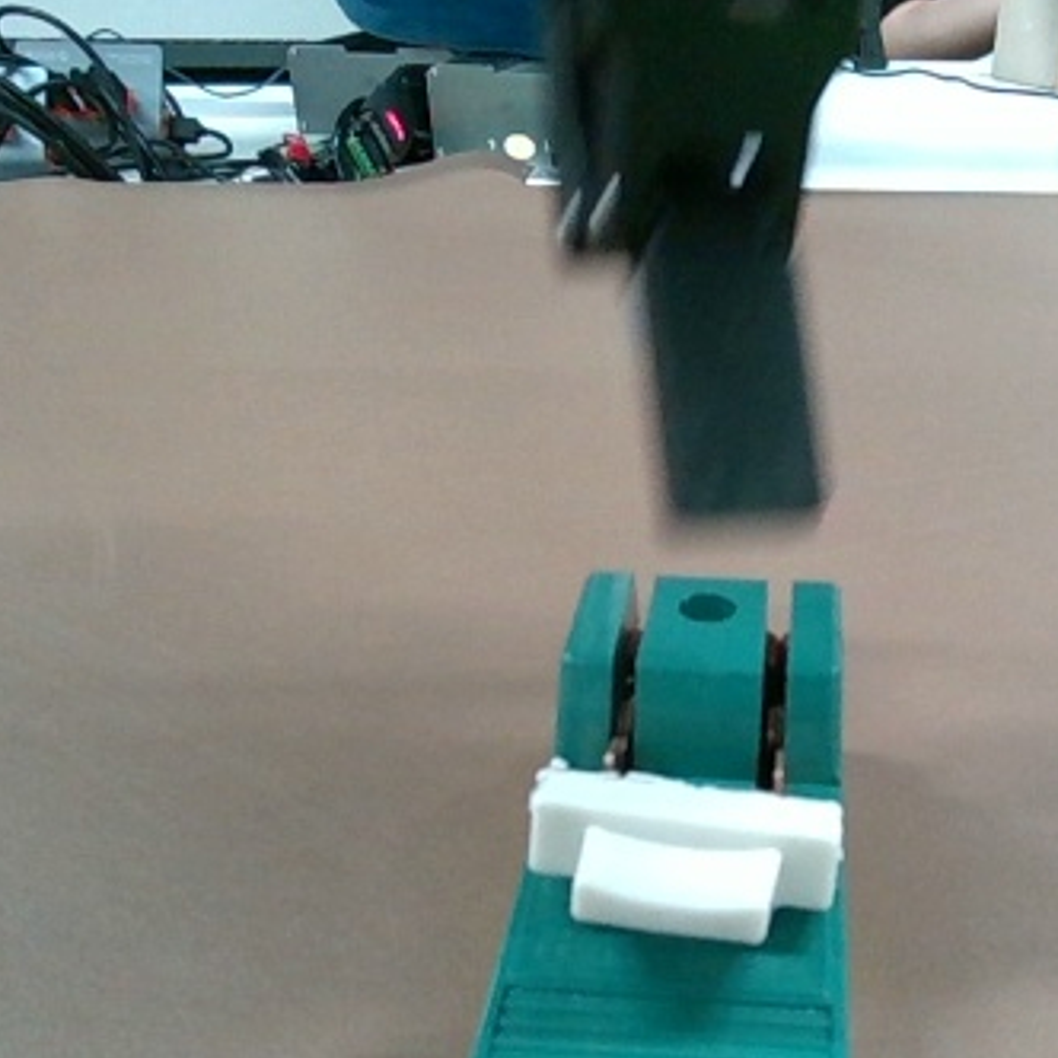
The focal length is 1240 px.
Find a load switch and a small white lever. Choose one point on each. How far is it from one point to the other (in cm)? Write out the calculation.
Load switch: at (664, 1014), depth ≈ 14.4 cm
Small white lever: at (683, 849), depth ≈ 15.5 cm
Gap in the image plane ≈ 1.8 cm
Depth gap = 15.5 − 14.4 = 1.1 cm
Straight-line distance = √(gap in the image plane² + depth gap²) = √(1.8² + 1.1²) = 2.1 cm
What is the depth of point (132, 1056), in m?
0.175
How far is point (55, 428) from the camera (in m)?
0.373
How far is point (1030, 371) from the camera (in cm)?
42.3
